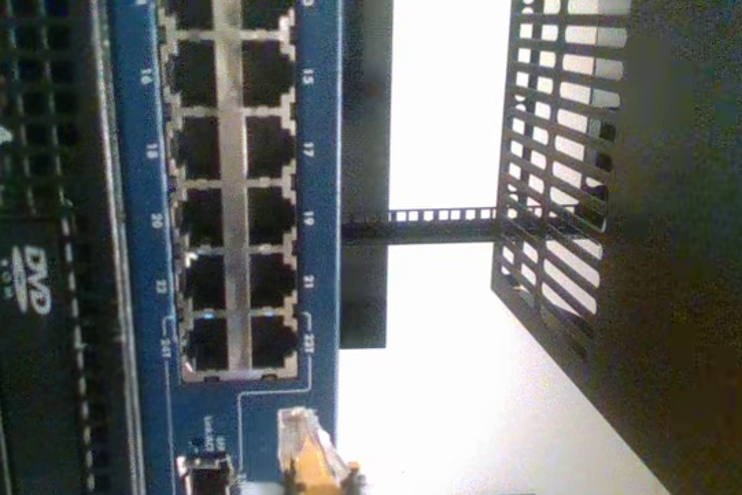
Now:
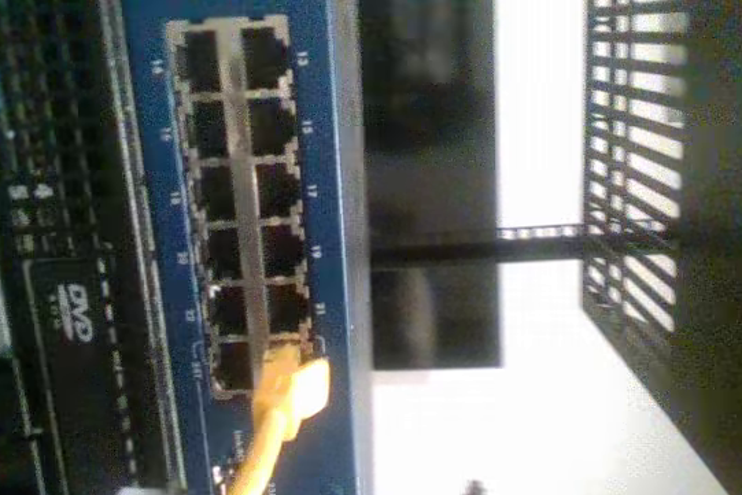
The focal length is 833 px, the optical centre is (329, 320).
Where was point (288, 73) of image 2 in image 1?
[290, 13]
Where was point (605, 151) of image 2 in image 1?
[525, 132]
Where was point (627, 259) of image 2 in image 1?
[547, 242]
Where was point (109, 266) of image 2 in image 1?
[73, 227]
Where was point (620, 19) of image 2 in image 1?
[548, 2]
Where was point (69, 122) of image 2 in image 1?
[37, 55]
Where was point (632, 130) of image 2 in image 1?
[558, 113]
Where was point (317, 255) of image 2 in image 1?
[309, 222]
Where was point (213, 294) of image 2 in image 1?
[189, 262]
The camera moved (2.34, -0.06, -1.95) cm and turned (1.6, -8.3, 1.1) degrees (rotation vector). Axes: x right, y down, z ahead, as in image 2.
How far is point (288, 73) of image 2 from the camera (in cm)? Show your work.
Same point in image 1: (290, 13)
Lens distortion: small
With the camera's turn undone = (290, 13) rotated by (-1.6, 8.3, -1.1) degrees = (405, 38)
Parallax in x = 405 - 288 = 117 px
Pixels from centre = 405 - 329 = 76 px
Depth = (focal length · move right - pixels from centre · move ahead) / parallax = (833 · 2.34 - 76 · (-1.95)) / 117 = (1949.22 - (-148.2)) / 117 = 2097.42 / 117 = 17.9 cm
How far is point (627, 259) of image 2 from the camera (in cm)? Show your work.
Same point in image 1: (547, 242)
Lens distortion: small
With the camera's turn undone = (547, 242) rotated by (-1.6, 8.3, -1.1) degrees = (680, 257)
Parallax in x = 680 - 627 = 53 px
Pixels from centre = 680 - 329 = 351 px
Depth = (focal length · move right - pixels from centre · move ahead) / parallax = (833 · 2.34 - 351 · (-1.95)) / 53 = (1949.22 - (-684.45)) / 53 = 2633.67 / 53 = 49.7 cm
